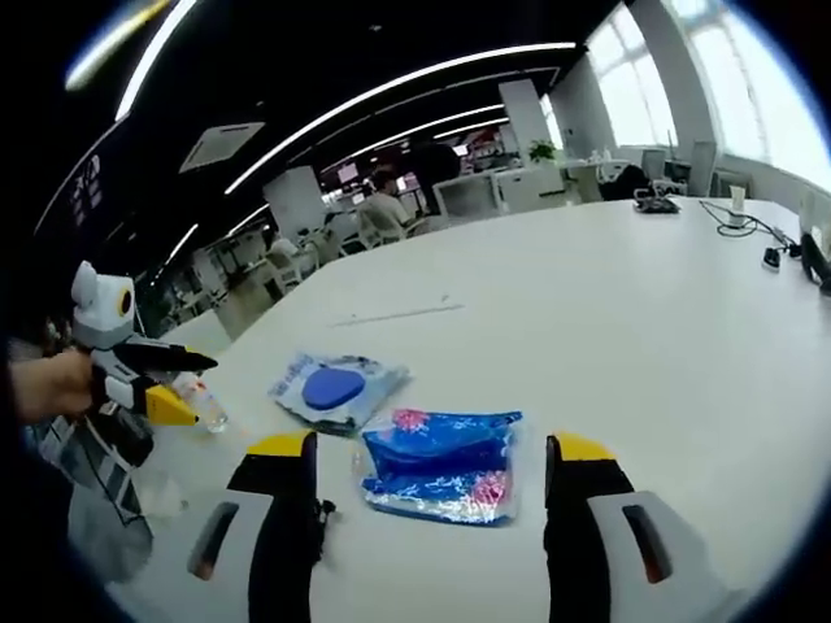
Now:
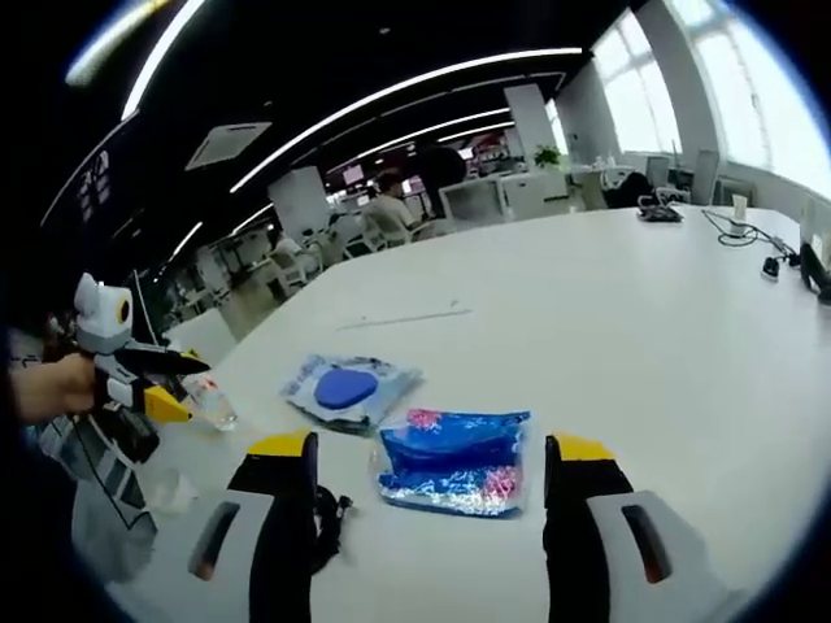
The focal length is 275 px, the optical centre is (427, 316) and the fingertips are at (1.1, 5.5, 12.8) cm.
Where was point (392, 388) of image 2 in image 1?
[380, 387]
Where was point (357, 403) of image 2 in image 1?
[344, 403]
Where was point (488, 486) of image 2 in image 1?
[477, 492]
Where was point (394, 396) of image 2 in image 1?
[381, 396]
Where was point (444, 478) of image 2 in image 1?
[430, 483]
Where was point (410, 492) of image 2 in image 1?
[395, 497]
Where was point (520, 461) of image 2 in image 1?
[509, 465]
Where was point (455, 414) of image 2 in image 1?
[443, 415]
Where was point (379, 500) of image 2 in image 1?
[364, 505]
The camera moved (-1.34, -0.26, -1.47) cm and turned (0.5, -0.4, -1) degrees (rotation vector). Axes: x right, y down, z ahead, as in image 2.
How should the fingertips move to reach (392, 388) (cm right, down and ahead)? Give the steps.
Same point in image 1: (380, 387)
Lens distortion: too large to triangulate
Depth by eye ≈ 33.6 cm
Right of the camera ≈ -4.4 cm
Down from the camera ≈ 9.1 cm
Offset = (right, down, depth) - fingertips = (-4.4, 9.1, 33.6) - (1.1, 5.5, 12.8) = (-5.5, 3.6, 20.8) cm
Between the fingers? no
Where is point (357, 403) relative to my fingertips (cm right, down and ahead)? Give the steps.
Same point in image 1: (344, 403)
Lens distortion: too large to triangulate
Depth by eye ≈ 33.7 cm
Right of the camera ≈ -9.1 cm
Down from the camera ≈ 11.3 cm
Offset = (right, down, depth) - fingertips = (-9.1, 11.3, 33.7) - (1.1, 5.5, 12.8) = (-10.2, 5.8, 20.9) cm
Between the fingers? no
